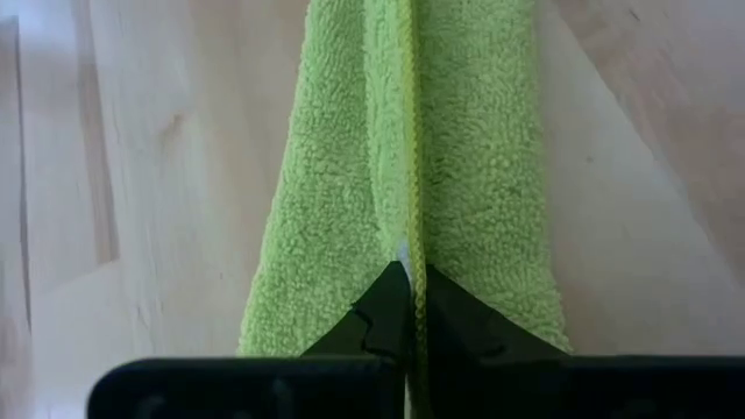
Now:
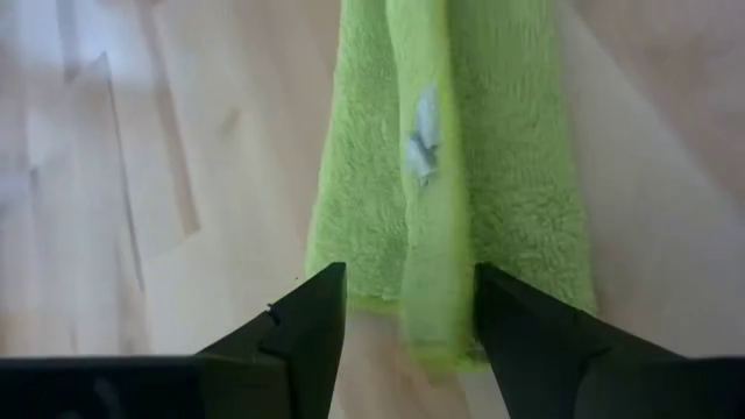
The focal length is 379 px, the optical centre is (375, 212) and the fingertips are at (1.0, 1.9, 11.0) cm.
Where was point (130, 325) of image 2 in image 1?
[6, 373]
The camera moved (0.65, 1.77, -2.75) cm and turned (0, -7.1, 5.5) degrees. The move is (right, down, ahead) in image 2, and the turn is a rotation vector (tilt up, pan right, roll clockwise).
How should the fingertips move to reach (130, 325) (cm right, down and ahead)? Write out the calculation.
In image 1: (6, 373)
Lens distortion: small
With the camera's turn undone = (6, 373) rotated by (0, 7.1, -5.5) degrees = (103, 386)
Parallax in y = 386 - 325 = 61 px
Pixels from centre = 386 - 212 = 174 px
Depth = (focal length * move down - pixels from centre * move ahead) / parallax = (379 * 1.77 - 174 * (-2.75)) / 61 = (670.83 - (-478.5)) / 61 = 1149.33 / 61 = 18.8 cm
Right of the camera ~ -12.3 cm
Down from the camera ~ 5.7 cm
Offset = (right, down, depth) - fingertips = (-12.3, 5.7, 18.8) - (1.0, 1.9, 11.0) = (-13.3, 3.8, 7.8) cm
Between the fingers? no
